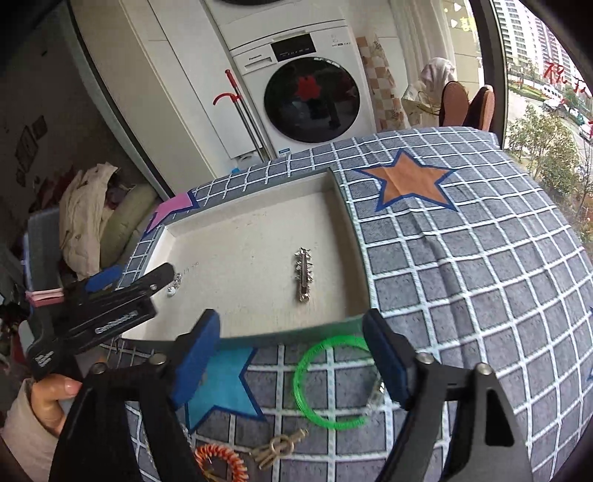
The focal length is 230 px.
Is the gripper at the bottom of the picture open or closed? The gripper is open, with its two jaws spread apart.
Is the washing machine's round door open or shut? It is shut.
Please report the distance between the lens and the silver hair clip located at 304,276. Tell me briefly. About 22.1 cm.
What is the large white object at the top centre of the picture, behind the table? It is a front-loading washing machine with a round dark door.
